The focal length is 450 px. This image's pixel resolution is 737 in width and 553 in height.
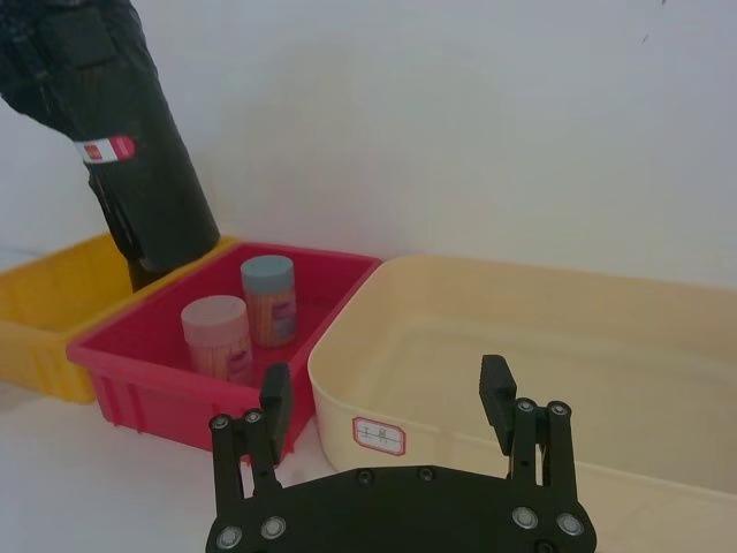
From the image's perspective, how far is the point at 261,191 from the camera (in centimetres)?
51.3

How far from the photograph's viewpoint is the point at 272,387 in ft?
0.525

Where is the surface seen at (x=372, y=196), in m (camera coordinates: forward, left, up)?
(0.474, -0.002, 0.084)

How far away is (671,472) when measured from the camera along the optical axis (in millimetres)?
316

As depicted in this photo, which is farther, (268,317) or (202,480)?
(268,317)

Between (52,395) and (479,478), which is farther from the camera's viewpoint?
(52,395)

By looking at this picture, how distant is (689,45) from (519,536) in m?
0.404

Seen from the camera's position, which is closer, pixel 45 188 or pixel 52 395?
pixel 52 395

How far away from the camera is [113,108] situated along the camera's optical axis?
0.198 metres

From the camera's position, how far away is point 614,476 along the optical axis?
216 mm

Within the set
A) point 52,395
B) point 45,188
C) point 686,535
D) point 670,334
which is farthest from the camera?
point 45,188

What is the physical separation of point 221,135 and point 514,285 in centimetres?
35.3

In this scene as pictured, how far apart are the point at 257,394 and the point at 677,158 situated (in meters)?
0.386

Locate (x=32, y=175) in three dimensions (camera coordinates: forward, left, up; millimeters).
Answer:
(617, 465, 139)

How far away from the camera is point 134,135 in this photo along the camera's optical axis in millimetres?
207

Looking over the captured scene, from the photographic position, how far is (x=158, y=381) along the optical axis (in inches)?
11.78

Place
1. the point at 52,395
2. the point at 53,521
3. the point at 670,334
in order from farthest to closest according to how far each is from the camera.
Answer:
the point at 670,334 → the point at 52,395 → the point at 53,521

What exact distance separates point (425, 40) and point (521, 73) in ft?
0.289

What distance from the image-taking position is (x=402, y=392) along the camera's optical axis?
0.397 meters

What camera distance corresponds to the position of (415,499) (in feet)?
0.353

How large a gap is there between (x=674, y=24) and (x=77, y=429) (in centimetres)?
55.5

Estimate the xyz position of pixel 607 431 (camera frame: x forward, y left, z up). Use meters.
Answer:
(0.352, -0.186, -0.121)

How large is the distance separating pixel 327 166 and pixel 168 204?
267mm
